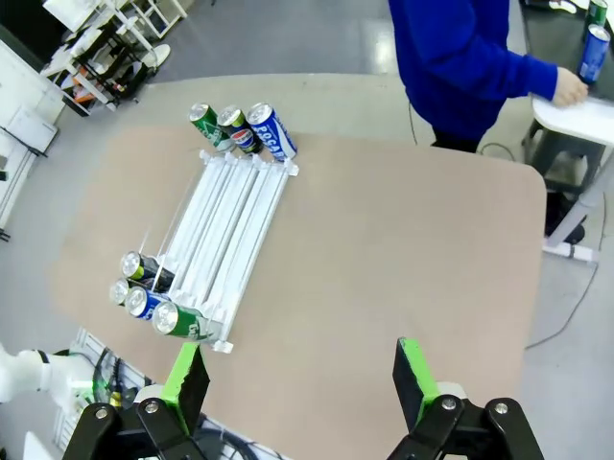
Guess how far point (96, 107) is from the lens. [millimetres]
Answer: 3004 millimetres
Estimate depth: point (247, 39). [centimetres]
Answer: 248.6 centimetres
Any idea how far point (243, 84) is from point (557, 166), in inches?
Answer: 79.4 inches
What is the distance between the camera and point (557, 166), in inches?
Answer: 51.8 inches
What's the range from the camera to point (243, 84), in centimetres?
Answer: 225.8 centimetres
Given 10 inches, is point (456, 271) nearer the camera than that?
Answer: No
